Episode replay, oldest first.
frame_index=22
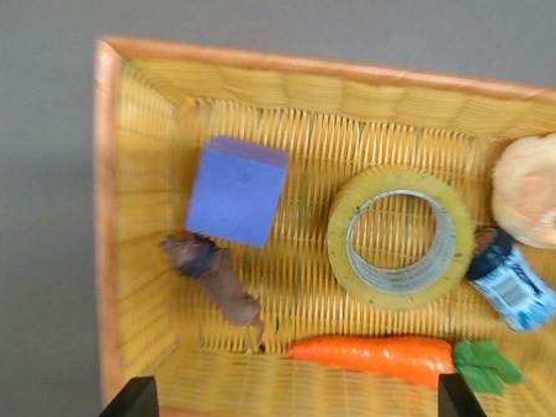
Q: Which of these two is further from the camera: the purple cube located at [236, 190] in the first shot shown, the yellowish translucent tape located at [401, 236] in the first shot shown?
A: The yellowish translucent tape
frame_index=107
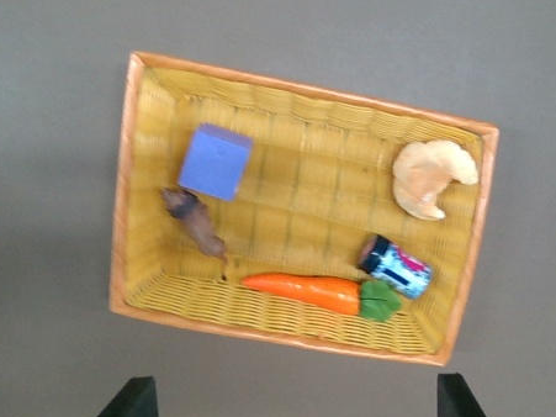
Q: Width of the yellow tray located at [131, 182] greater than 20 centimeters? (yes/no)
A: Yes
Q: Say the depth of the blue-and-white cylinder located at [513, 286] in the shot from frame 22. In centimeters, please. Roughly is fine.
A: Approximately 38 centimeters
